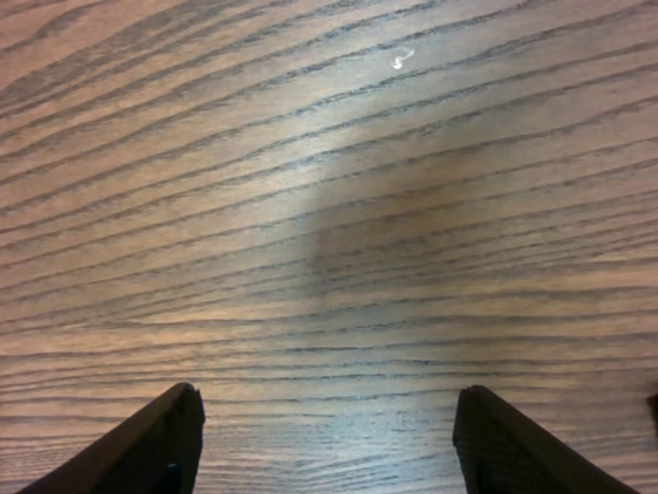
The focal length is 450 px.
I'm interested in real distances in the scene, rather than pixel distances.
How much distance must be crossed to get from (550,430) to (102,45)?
22.4 cm

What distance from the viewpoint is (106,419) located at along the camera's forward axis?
199 millimetres

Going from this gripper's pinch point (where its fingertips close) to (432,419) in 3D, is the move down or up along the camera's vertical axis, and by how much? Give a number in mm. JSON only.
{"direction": "down", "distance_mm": 35}

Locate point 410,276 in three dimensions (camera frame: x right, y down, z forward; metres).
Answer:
(0.030, 0.011, 0.166)

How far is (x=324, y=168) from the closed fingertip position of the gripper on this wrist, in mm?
91

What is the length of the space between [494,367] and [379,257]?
0.201ft

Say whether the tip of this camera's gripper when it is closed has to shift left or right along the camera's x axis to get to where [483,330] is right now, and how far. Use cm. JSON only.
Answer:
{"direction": "right", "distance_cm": 5.8}

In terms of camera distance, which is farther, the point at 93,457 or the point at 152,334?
the point at 152,334

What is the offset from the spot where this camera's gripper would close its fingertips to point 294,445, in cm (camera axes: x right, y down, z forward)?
(-1.4, 5.0, 9.4)

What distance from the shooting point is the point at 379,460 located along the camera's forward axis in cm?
18.6

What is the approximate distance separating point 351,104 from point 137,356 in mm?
136

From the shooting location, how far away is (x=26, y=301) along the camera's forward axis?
19.0 centimetres

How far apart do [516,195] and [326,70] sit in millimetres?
79

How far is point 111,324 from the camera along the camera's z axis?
0.19 m

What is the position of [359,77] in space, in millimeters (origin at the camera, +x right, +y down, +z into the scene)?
(11, -58, 152)

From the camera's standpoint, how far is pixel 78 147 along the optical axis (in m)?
0.17

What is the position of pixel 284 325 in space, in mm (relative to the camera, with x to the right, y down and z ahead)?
(-18, 31, 177)

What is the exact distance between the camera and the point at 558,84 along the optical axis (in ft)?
0.48

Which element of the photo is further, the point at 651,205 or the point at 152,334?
the point at 152,334

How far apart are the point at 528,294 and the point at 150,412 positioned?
0.14 meters

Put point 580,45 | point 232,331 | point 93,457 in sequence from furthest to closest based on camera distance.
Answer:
point 232,331, point 580,45, point 93,457

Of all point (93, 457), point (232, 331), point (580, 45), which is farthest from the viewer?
point (232, 331)

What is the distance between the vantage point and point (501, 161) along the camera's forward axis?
0.15 metres

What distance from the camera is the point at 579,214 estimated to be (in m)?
0.15

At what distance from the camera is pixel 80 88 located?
166mm

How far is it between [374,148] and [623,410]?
136mm
